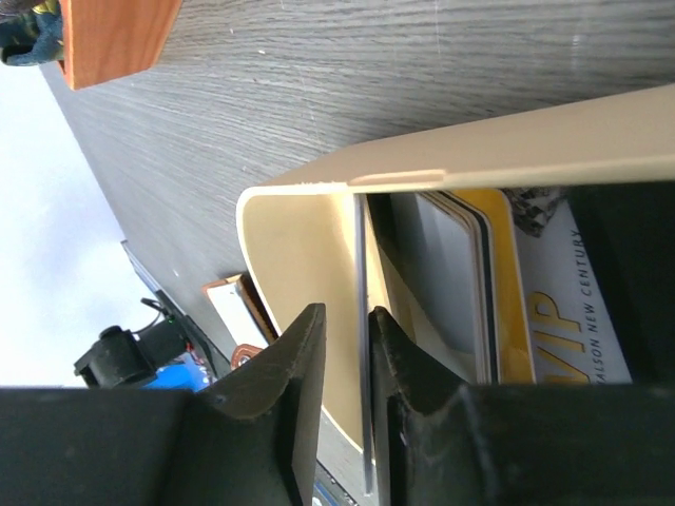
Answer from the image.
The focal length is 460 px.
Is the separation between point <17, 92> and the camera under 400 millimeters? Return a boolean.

False

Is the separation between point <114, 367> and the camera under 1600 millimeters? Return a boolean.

True

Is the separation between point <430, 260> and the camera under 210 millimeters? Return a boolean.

True

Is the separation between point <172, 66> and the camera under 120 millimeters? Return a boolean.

False

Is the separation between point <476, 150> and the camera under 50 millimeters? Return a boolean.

False

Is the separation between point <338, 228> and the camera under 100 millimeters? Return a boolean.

False

